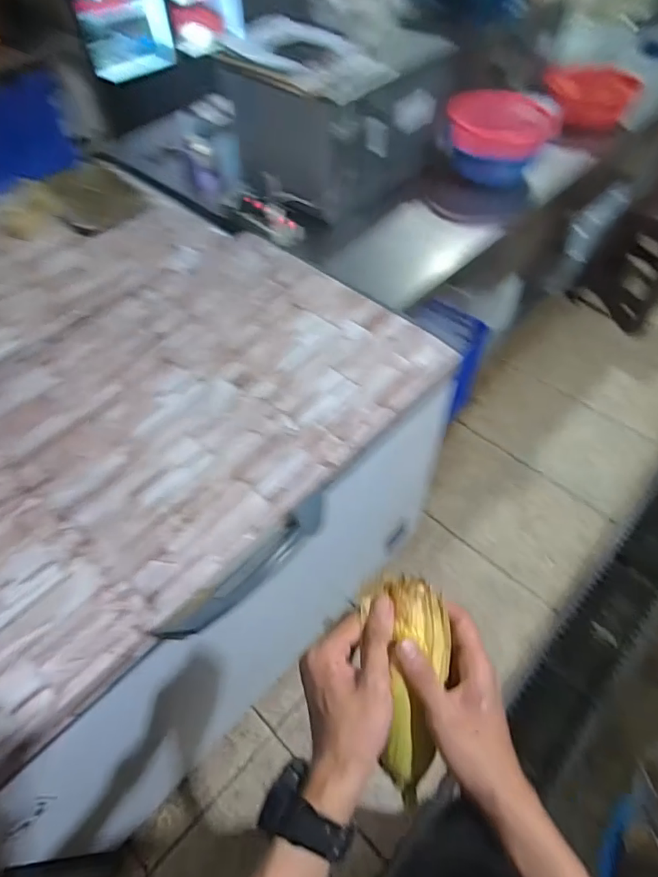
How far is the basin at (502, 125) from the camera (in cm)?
132.4
